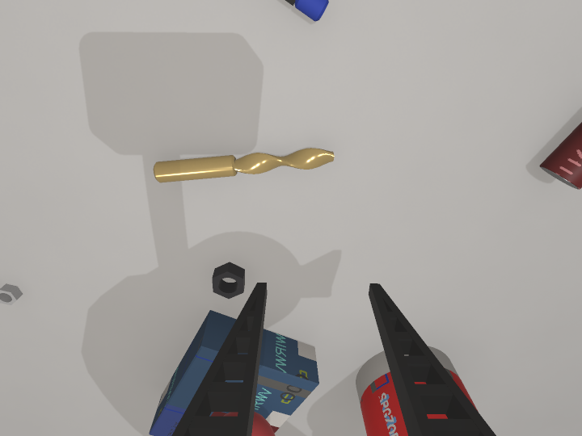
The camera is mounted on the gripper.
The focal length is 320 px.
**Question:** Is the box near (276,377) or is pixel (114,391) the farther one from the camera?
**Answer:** pixel (114,391)

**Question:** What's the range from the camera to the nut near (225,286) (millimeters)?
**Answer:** 175

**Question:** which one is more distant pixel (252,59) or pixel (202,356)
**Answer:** pixel (202,356)

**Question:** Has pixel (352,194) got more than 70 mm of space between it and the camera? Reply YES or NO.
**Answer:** YES

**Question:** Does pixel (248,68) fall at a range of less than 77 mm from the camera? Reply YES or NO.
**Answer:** NO

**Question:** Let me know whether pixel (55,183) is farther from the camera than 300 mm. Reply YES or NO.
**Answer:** NO

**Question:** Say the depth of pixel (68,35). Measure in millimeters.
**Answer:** 120

